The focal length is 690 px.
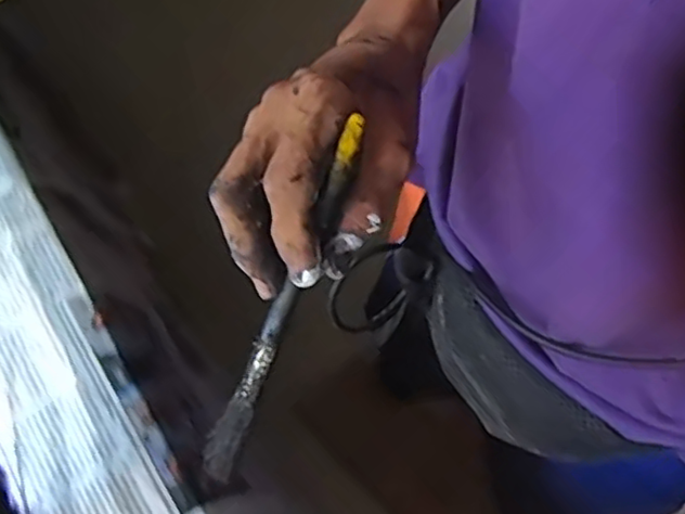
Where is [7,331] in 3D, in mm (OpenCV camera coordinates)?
(-193, 43, 399)

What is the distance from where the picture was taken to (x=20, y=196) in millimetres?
437

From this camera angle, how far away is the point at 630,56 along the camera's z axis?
26.5 cm

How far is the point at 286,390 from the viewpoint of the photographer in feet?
3.298

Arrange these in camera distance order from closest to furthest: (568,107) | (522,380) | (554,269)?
(568,107) < (554,269) < (522,380)

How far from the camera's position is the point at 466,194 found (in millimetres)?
397

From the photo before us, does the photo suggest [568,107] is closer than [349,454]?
Yes

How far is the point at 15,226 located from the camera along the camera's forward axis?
1.392 feet

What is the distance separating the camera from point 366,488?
1005mm

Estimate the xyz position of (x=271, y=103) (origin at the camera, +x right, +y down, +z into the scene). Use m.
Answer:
(-0.028, -0.061, 0.278)

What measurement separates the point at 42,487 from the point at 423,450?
741 mm

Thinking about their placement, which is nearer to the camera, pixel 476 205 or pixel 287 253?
pixel 287 253

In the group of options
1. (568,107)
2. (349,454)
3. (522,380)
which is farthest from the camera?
(349,454)

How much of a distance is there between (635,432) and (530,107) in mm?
188

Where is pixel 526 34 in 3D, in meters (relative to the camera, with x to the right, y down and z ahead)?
(0.083, -0.101, 0.314)

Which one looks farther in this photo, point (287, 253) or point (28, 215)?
point (28, 215)

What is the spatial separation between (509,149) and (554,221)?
4.4 cm

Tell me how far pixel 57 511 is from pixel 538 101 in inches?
12.60

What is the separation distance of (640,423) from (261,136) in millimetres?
261

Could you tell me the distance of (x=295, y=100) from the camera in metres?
0.268

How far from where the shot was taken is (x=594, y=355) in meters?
0.358

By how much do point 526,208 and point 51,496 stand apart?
29.2cm

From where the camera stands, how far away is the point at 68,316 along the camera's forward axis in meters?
0.400
